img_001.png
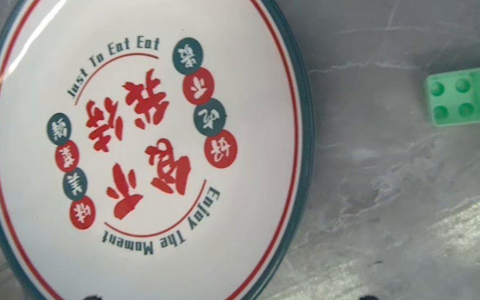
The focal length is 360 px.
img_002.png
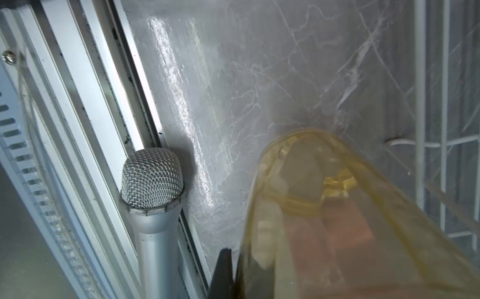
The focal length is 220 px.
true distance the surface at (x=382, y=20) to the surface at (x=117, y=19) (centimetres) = 19.8
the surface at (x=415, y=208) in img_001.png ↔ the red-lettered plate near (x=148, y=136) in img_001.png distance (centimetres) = 13.6
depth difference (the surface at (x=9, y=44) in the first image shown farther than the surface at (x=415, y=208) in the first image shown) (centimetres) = 3.4
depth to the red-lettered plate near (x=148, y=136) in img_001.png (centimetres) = 19.6
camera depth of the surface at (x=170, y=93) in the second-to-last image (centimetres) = 19.1
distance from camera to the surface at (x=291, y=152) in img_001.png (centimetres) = 15.8
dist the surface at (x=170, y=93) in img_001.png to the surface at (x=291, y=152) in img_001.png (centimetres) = 7.3
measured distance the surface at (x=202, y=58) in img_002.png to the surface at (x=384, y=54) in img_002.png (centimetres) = 13.9
